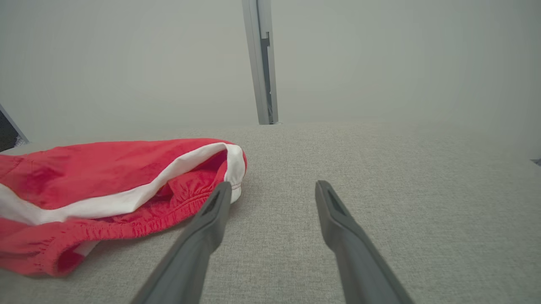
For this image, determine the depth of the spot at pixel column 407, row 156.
Approx. 267 mm
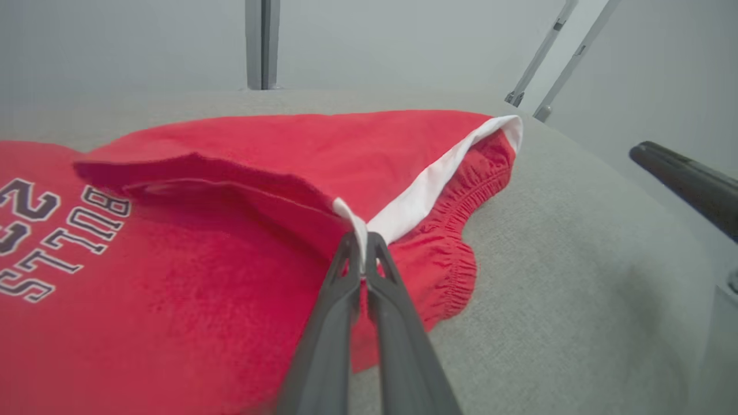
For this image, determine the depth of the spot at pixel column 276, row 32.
Approx. 552 mm
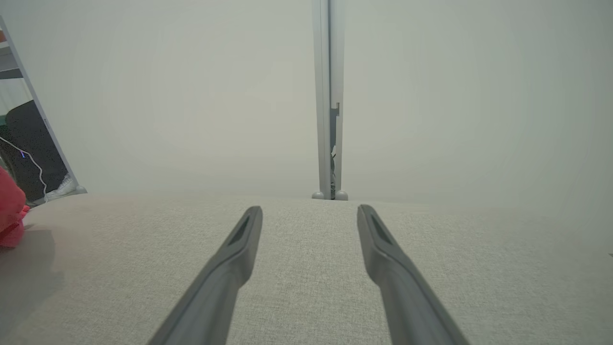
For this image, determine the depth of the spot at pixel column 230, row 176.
Approx. 772 mm
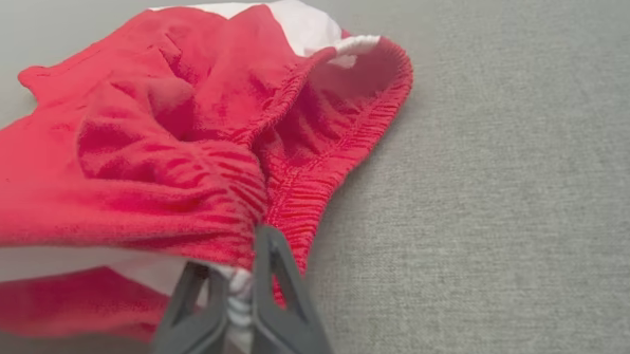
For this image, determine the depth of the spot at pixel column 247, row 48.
Approx. 217 mm
